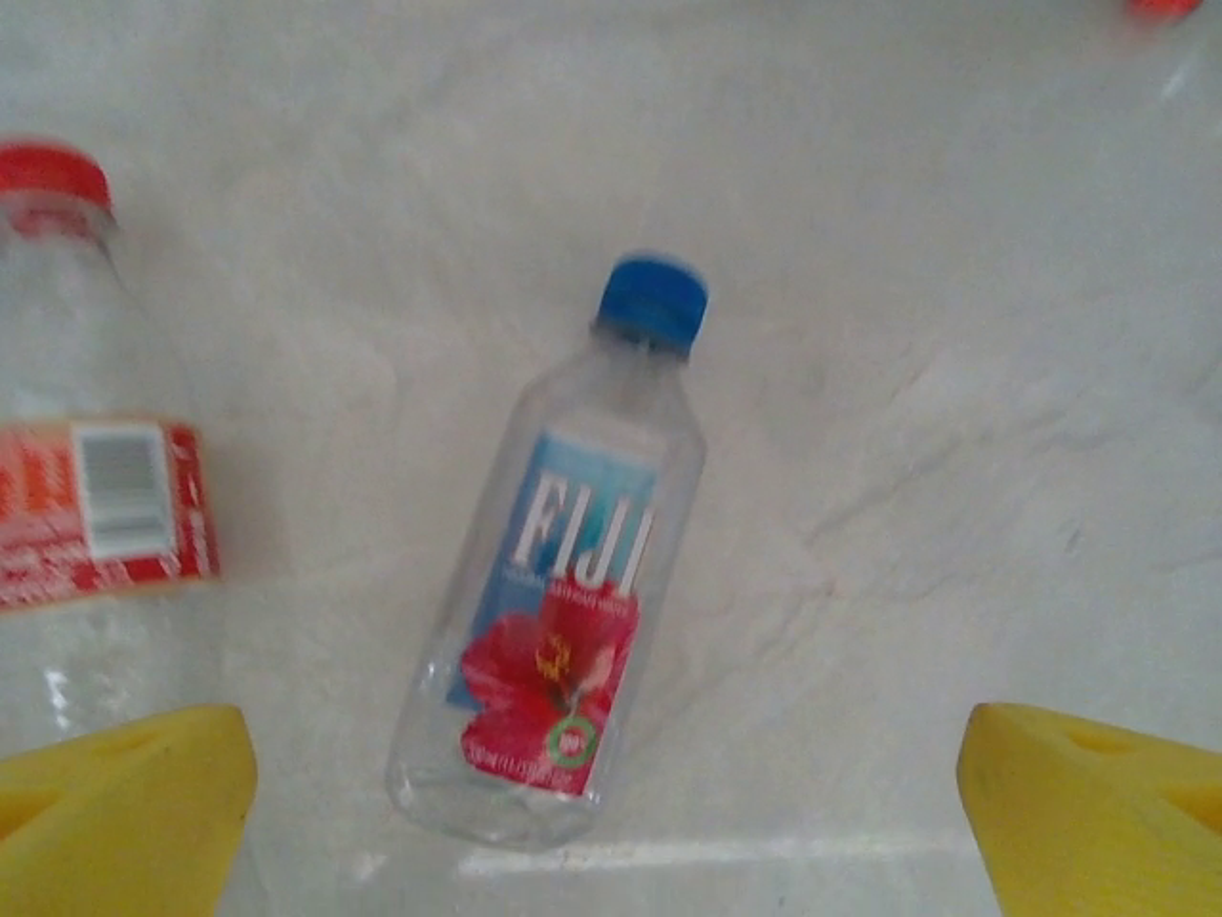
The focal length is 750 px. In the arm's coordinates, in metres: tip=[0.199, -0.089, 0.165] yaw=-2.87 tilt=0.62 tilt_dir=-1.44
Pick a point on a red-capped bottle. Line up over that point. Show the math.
Red-capped bottle: pixel (96, 516)
Where the gripper would land: (565, 663)
Error right in the image ≈ -0.113 m
Error up in the image ≈ 0.037 m
Image right, in the arm's axes = (cos(yaw), sin(yaw)) = (cos(-2.87), sin(-2.87)) = (-0.963, -0.268)
Image up, in the arm's axes = (-sin(yaw), cos(yaw)) = (0.268, -0.963)
Move = error right * image right + error up * image up = -0.113 * (-0.963, -0.268) + 0.037 * (0.268, -0.963) = (0.119, -0.005) m
Target = tip + move = (0.199, -0.089) + (0.119, -0.005) = (0.318, -0.094) m
Distance to move = sqrt(0.119^2 + (-0.005)^2) = 0.119 m
Already lined up (within 0.02 m)? 0.119 >= 0.02, so no
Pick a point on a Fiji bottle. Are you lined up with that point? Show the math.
Fiji bottle: pixel (554, 612)
Where the gripper would land: (565, 663)
Error right in the image ≈ -0.003 m
Error up in the image ≈ 0.013 m
Image right, in the arm's axes = (cos(yaw), sin(yaw)) = (cos(-2.87), sin(-2.87)) = (-0.963, -0.268)
Image up, in the arm's axes = (-sin(yaw), cos(yaw)) = (0.268, -0.963)
Move = error right * image right + error up * image up = -0.003 * (-0.963, -0.268) + 0.013 * (0.268, -0.963) = (0.006, -0.012) m
Target = tip + move = (0.199, -0.089) + (0.006, -0.012) = (0.205, -0.101) m
Distance to move = sqrt(0.006^2 + (-0.012)^2) = 0.013 m
Lined up (within 0.02 m)? 0.013 < 0.02, so yes
